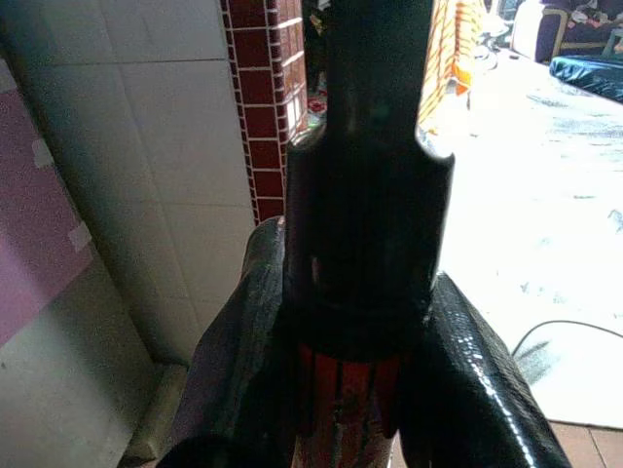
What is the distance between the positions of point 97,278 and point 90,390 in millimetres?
189

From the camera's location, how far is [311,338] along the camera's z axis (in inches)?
2.41

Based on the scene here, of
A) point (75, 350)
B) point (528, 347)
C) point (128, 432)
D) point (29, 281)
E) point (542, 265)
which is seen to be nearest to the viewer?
point (29, 281)

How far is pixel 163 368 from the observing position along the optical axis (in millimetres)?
954

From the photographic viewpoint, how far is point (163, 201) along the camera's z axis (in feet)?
2.36

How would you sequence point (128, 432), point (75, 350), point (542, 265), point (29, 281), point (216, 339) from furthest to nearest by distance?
point (542, 265), point (128, 432), point (75, 350), point (29, 281), point (216, 339)

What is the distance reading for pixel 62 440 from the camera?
2.031 feet

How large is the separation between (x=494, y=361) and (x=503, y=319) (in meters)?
1.18

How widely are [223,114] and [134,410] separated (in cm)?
61.7

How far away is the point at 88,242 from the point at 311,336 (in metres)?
0.70

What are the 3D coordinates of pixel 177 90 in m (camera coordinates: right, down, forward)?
(-0.202, -0.209, 0.589)

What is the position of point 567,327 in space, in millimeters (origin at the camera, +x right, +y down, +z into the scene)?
(679, 256, 1063)

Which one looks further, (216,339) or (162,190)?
(162,190)

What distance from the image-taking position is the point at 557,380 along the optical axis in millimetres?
937

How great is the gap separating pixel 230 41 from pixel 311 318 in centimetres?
55.4

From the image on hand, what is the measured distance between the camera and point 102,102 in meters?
0.63

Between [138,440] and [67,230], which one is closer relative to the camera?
[67,230]

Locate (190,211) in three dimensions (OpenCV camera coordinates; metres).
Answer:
(-0.223, -0.037, 0.717)

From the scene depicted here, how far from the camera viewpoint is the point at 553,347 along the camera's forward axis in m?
1.01

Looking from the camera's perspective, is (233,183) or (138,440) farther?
(138,440)

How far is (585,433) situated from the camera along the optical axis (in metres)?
0.84

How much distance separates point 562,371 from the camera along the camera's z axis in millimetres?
955

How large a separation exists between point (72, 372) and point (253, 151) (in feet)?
1.49
